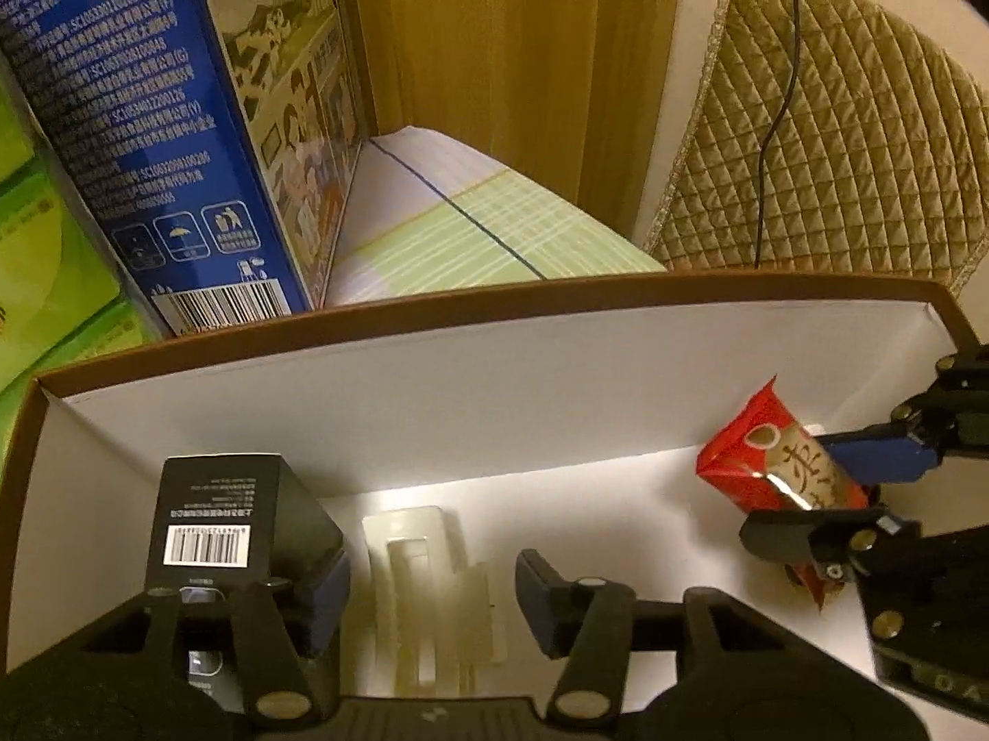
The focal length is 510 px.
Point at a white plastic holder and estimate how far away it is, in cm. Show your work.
Location: (438, 629)
Opposite edges: (375, 605), (489, 599)
Size in pixels = √((489 − 375)² + (605 − 599)²) = 114 px
Real size ≈ 4.4 cm
Distance from the camera = focal length × real size ÷ size in pixels = 510 × 4.4 ÷ 114 = 19.7 cm
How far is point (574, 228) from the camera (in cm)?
30.1
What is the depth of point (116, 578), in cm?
15.1
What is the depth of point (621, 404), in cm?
17.6
